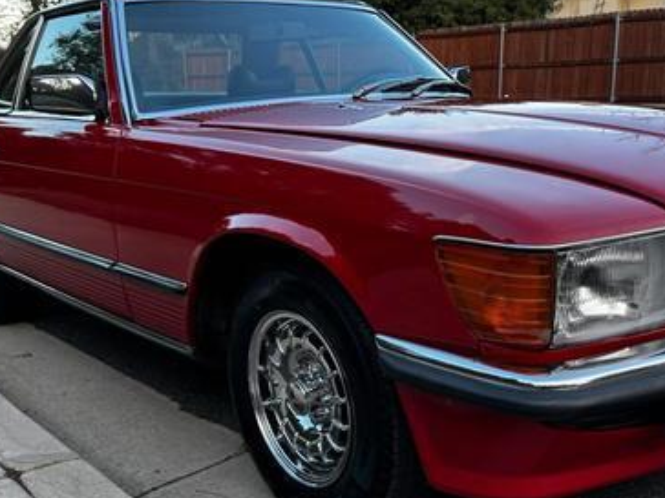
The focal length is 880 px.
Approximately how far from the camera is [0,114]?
4.69m

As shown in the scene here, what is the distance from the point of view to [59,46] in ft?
14.1

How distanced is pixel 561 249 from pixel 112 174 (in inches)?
78.2

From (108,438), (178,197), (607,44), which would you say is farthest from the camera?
(607,44)

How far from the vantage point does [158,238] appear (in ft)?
10.2

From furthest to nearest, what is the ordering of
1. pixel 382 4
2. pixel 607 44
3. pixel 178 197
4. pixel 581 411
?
1. pixel 382 4
2. pixel 607 44
3. pixel 178 197
4. pixel 581 411

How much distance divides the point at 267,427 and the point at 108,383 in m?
1.51

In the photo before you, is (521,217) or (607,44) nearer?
(521,217)

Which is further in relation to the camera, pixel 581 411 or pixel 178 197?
pixel 178 197

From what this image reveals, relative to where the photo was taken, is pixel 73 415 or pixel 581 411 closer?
pixel 581 411

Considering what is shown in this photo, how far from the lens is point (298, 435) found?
2729 millimetres

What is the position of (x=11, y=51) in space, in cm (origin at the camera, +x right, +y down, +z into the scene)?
(-171, -106, 494)

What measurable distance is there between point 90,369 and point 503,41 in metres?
17.1

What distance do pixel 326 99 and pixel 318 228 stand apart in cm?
130

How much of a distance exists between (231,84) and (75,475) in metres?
1.61

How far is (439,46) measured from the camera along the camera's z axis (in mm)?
21457

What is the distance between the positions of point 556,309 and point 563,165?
17.7 inches

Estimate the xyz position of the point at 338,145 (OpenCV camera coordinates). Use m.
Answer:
(0.02, -0.31, 2.60)

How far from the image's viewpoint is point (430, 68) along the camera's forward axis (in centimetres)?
399

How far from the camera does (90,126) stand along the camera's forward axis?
11.7ft

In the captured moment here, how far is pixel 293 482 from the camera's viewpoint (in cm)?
271

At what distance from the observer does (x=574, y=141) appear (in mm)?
2417

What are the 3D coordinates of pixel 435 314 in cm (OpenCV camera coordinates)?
(24, 16, 206)
